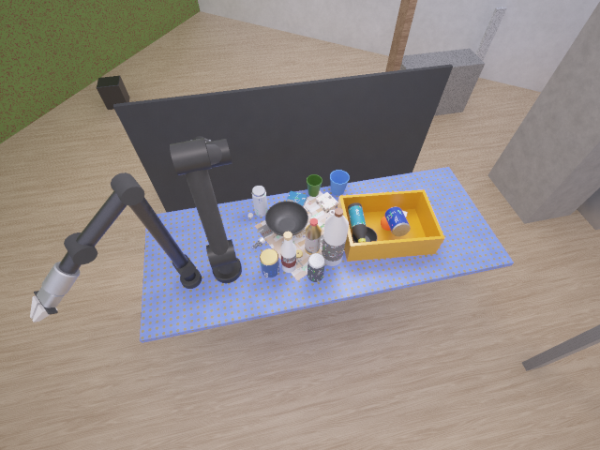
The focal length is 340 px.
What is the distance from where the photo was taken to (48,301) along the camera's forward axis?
918mm

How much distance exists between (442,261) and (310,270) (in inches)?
22.46

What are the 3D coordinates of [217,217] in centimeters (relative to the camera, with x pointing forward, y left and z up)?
(112.1, 27.5, 2.3)

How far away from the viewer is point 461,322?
210.4 centimetres

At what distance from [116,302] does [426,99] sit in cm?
218.2

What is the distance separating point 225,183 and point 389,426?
1563 mm

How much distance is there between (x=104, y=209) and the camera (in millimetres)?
879

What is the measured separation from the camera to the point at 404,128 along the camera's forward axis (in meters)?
1.853

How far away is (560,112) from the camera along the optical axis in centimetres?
211.6

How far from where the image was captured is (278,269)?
136.3cm

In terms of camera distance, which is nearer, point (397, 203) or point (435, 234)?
point (435, 234)

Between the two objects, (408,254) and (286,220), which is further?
(286,220)

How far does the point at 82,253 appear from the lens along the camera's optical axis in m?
0.894

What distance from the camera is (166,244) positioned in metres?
1.092

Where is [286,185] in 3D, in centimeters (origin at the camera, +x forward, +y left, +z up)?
(200.7, 8.0, 23.6)

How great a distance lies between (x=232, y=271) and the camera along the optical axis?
1.347 metres

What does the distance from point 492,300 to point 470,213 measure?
0.939 m

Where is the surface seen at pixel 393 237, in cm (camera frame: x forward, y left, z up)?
(148.4, -40.8, -5.5)

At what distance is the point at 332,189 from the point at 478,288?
1.337 meters

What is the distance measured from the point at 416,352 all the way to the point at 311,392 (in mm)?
660
